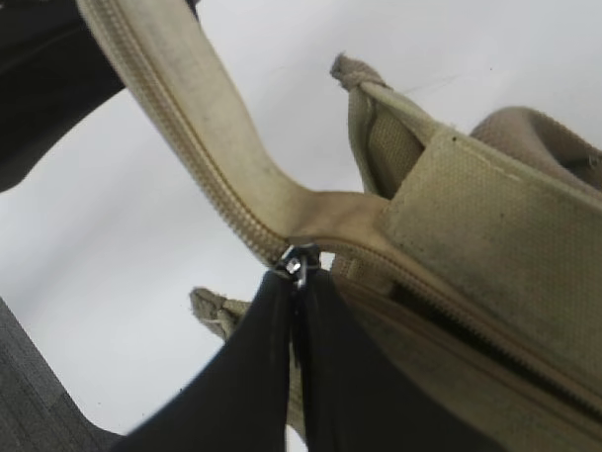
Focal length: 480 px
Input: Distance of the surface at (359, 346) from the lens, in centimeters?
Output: 8.5
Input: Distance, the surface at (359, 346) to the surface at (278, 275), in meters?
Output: 0.036
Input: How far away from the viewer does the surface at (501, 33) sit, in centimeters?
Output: 30.7
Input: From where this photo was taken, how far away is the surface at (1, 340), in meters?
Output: 1.253
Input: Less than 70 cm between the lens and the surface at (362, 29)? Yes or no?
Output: Yes.
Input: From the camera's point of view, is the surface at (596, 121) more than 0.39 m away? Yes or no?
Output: No.
